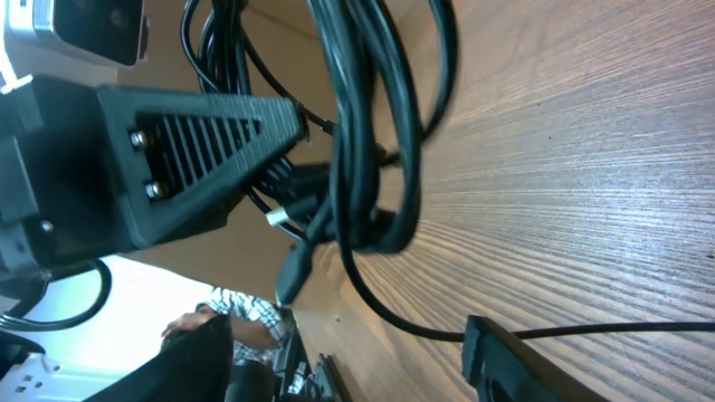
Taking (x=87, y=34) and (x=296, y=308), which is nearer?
(x=87, y=34)

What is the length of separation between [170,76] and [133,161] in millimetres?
861

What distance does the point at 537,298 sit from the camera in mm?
235

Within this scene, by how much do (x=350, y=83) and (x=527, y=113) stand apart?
0.271m

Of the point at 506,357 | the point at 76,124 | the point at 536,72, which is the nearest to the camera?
the point at 506,357

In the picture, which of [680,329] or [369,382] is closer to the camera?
[680,329]

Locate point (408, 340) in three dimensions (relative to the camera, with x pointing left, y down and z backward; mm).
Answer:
(-55, 141, -363)

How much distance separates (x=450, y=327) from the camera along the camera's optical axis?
30.8 cm

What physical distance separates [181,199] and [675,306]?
0.220m

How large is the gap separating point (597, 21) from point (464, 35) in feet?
0.811

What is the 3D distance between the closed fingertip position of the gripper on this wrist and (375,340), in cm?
36.1

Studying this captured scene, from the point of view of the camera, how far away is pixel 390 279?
0.450 m

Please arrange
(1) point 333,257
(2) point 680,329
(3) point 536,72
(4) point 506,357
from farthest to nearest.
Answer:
(1) point 333,257 > (3) point 536,72 > (2) point 680,329 > (4) point 506,357

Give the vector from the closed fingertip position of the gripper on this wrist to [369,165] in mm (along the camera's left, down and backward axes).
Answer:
(-4, -44, -2)

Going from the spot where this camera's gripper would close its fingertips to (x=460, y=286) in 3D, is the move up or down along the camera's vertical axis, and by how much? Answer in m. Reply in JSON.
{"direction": "down", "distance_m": 0.041}

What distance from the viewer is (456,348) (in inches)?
11.51

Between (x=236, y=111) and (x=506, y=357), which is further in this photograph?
(x=236, y=111)

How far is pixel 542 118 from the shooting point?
0.950ft

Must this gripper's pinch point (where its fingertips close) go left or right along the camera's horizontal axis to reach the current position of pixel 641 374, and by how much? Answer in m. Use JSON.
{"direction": "right", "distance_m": 0.134}

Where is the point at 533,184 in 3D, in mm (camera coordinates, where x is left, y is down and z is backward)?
(-136, -12, -274)

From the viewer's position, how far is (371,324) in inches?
18.02

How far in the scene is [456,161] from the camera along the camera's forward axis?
15.60 inches

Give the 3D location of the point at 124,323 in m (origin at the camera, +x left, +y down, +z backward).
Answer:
(1.138, 0.613, -1.782)

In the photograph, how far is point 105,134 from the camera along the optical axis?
138 millimetres

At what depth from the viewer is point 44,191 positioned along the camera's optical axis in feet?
0.410

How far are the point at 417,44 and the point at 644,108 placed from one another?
54.3 cm

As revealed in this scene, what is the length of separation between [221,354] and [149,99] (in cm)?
10.3
